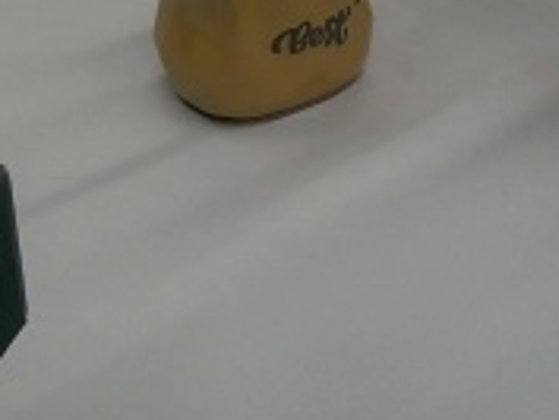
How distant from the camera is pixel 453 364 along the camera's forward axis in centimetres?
17.5

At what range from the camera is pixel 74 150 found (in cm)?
24.3

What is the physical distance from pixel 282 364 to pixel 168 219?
0.211 ft

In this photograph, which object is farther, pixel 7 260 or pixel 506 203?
pixel 506 203

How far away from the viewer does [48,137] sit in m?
0.25

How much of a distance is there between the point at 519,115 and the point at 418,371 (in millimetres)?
126

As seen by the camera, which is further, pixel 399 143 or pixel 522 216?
pixel 399 143

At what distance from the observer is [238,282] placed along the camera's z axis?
0.20 meters

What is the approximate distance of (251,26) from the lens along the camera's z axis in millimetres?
226

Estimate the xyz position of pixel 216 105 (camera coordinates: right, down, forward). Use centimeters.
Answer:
(-2.3, -3.8, 24.6)

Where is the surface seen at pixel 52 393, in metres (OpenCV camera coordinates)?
(-0.055, 0.044, 0.170)

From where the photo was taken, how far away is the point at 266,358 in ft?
0.58

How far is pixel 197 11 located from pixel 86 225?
81 mm

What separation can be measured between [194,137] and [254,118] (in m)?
0.02

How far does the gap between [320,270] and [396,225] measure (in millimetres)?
31

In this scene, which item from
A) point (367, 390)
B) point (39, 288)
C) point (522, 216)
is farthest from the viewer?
point (522, 216)

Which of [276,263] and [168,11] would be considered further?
[168,11]

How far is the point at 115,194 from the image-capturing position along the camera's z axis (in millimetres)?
225

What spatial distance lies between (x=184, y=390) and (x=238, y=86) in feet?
0.37

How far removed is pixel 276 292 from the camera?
193 millimetres

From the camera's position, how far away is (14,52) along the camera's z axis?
0.30 m

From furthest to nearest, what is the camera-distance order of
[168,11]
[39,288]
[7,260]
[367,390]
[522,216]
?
1. [168,11]
2. [522,216]
3. [39,288]
4. [367,390]
5. [7,260]

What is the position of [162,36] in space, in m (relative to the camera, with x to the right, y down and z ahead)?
(-0.043, -0.065, 0.251)
